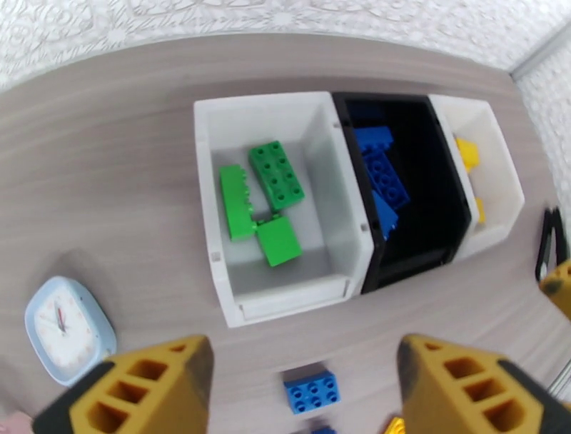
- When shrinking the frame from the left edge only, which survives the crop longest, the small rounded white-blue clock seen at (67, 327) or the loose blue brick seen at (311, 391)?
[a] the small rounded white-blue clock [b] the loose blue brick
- b
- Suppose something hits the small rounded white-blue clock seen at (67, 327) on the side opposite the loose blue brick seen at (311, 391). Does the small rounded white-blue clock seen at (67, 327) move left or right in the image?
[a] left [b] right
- b
